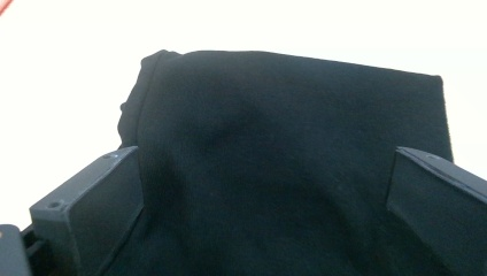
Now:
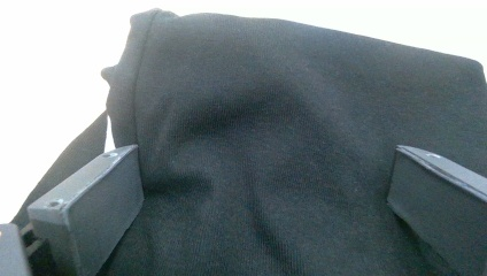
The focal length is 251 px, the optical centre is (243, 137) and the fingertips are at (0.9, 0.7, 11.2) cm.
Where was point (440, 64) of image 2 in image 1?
[402, 81]
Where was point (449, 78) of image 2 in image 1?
[411, 93]
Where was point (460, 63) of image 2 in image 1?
[419, 80]
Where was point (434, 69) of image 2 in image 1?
[397, 85]
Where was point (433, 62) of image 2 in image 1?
[396, 80]
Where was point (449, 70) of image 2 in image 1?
[411, 86]
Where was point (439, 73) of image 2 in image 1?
[402, 88]
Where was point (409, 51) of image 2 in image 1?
[375, 71]
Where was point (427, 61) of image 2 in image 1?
[391, 79]
